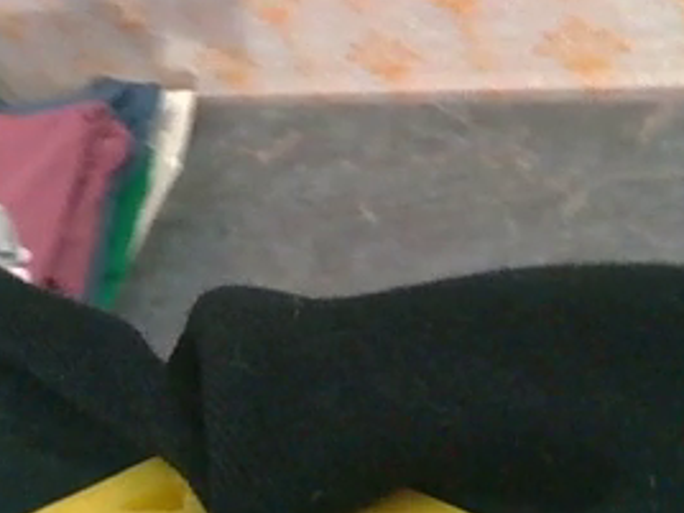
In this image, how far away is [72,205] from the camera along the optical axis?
2.152ft

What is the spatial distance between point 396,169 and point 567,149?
11.7 centimetres

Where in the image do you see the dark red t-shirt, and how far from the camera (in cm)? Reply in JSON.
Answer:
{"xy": [31, 187], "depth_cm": 66.5}

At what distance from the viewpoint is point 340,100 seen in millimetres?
762

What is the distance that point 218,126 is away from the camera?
80.0 cm

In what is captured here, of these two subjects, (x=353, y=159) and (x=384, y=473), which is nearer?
(x=384, y=473)

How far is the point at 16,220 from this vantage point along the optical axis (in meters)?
0.658

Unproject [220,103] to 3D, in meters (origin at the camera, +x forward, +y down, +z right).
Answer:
(0.817, -0.127, -0.101)

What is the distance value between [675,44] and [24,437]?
1.912ft

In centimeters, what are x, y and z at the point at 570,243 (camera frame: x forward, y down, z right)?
(61.1, -0.9, 13.5)

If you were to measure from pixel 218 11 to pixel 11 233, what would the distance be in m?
0.228

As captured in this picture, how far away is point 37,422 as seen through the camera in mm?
109

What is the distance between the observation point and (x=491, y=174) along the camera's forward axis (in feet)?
2.175

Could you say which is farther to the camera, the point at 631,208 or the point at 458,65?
the point at 458,65

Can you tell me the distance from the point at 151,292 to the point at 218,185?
0.099 metres

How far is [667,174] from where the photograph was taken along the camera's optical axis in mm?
612

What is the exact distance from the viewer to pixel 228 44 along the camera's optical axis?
2.511 feet
